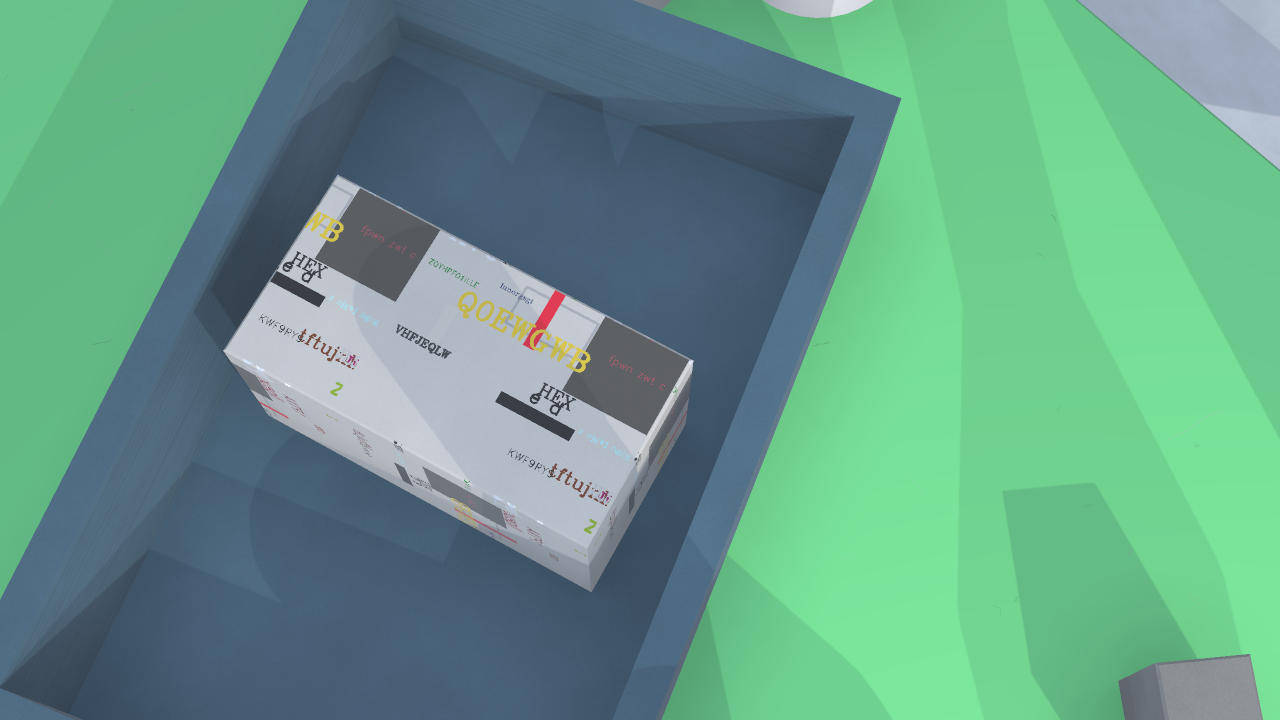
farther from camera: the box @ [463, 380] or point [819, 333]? Point [819, 333].
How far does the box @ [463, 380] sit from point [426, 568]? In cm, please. Just about 9.2 cm.
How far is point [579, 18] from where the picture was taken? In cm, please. Maybe 61.5 cm.
